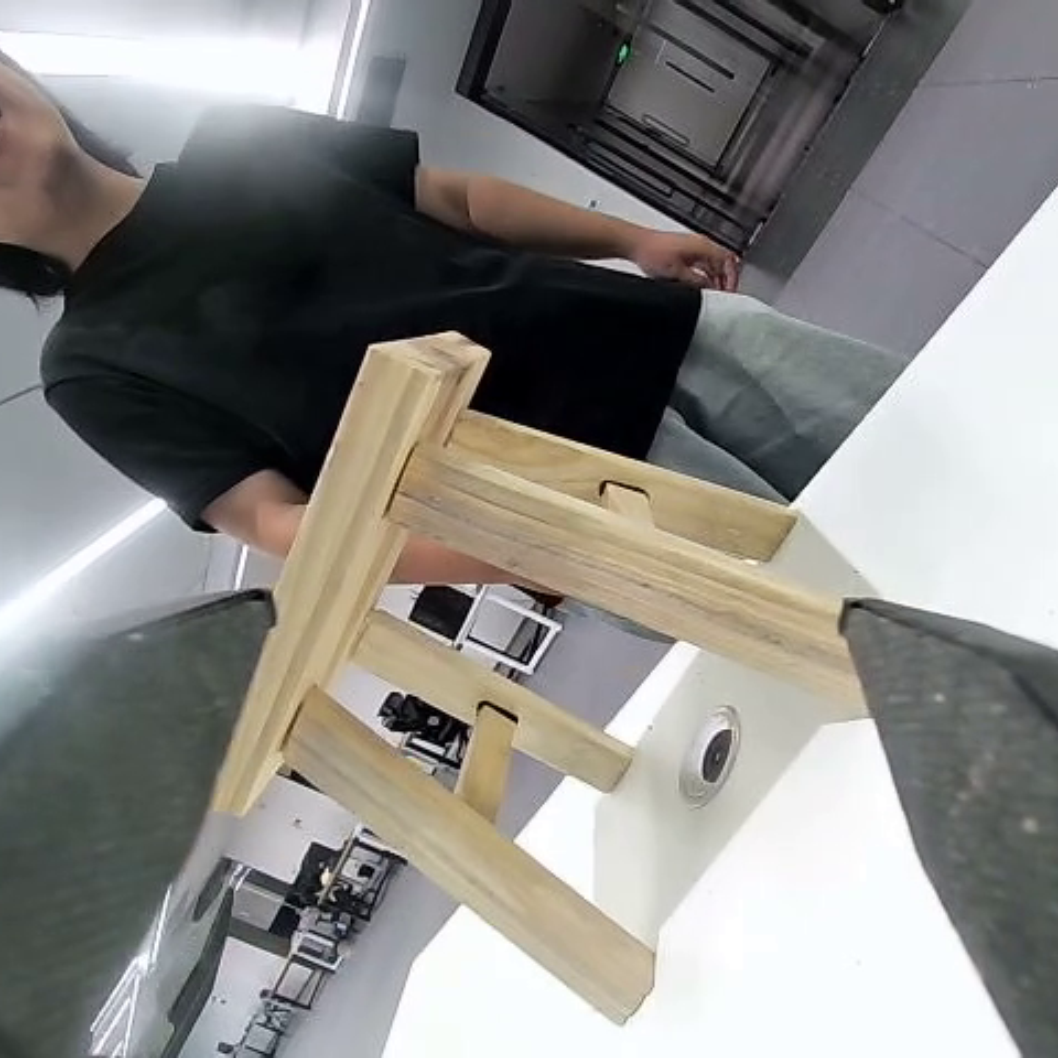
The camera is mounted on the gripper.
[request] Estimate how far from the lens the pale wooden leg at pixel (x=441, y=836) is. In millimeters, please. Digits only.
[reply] 324
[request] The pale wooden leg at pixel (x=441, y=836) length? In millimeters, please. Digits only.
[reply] 210
